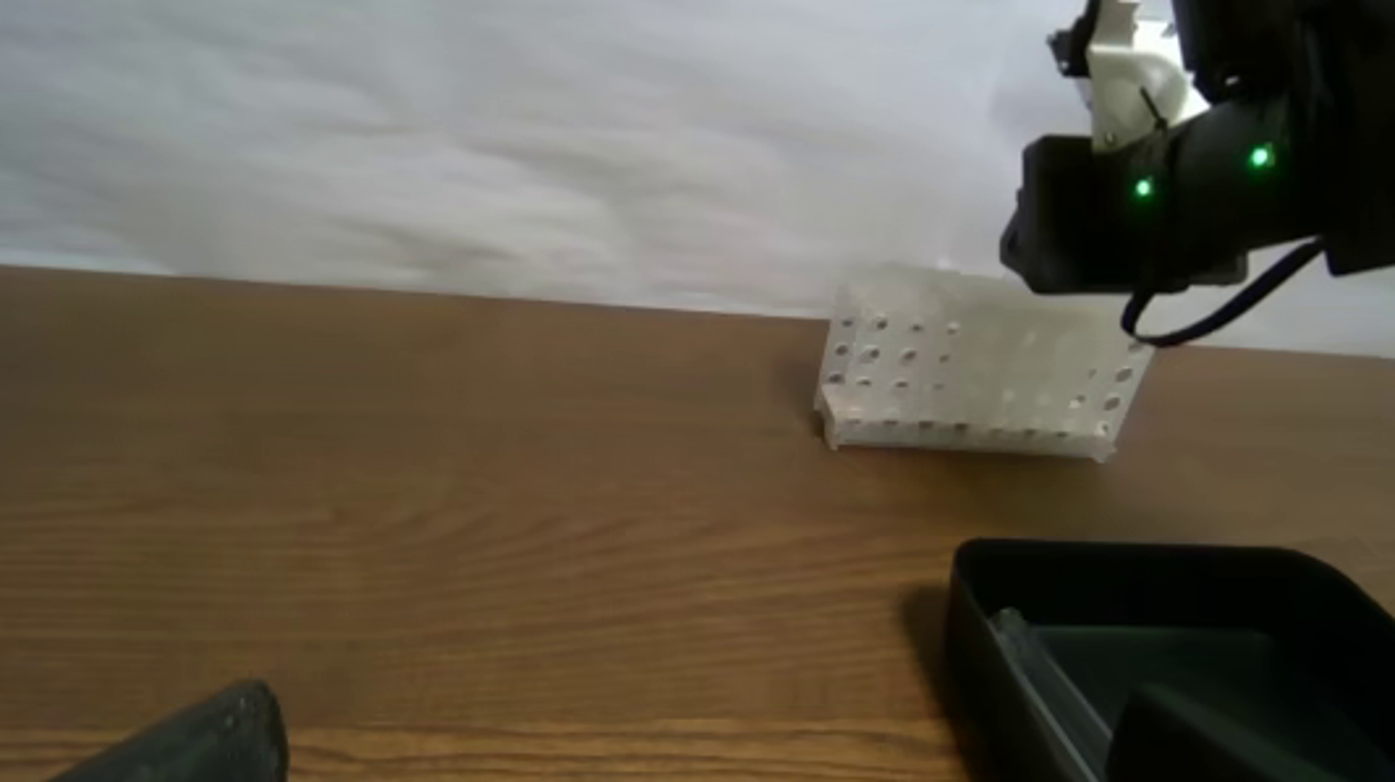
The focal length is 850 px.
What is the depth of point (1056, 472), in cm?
50.3
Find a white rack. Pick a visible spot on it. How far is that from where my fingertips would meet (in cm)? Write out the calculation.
Where the fingertips would meet: pixel (694, 735), depth ≈ 9.7 cm
White rack: pixel (985, 367), depth ≈ 48.5 cm
Ahead = object depth − fingertip depth = 48.5 − 9.7 = 38.8 cm
Right of the fingertips ≈ 16.7 cm
Down from the fingertips ≈ -6.8 cm
Total distance = √(ahead² + right² + down²) = √(38.8² + 16.7² + (-6.8)²) = 42.8 cm
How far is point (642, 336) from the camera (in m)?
0.594
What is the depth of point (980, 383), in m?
0.490
